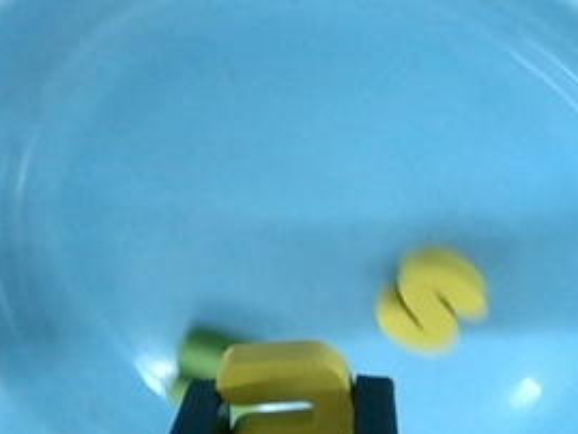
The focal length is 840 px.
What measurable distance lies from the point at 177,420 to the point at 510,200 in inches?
3.27

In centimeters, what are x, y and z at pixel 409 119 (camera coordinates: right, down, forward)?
(2.6, -2.1, 17.5)

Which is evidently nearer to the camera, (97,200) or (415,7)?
(415,7)

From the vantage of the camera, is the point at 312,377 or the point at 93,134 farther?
the point at 93,134

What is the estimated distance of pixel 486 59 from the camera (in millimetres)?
161

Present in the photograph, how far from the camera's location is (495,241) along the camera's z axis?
187mm

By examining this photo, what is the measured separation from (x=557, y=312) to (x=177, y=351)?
0.10 metres

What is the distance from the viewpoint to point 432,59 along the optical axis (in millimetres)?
165

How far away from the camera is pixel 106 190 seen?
7.87 inches

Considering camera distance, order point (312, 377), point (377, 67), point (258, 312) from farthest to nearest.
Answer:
point (258, 312) → point (377, 67) → point (312, 377)

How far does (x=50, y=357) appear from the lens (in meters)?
0.23

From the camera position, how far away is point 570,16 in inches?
5.58

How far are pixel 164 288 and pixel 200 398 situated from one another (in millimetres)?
59

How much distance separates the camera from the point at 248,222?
0.20m

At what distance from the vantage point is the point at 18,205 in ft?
0.66

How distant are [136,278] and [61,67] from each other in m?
0.06

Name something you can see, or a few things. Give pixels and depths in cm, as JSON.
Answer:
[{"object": "blue plate", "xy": [297, 82], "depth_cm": 17.6}]

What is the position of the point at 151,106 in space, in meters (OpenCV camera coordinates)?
(-0.030, -0.025, 0.185)
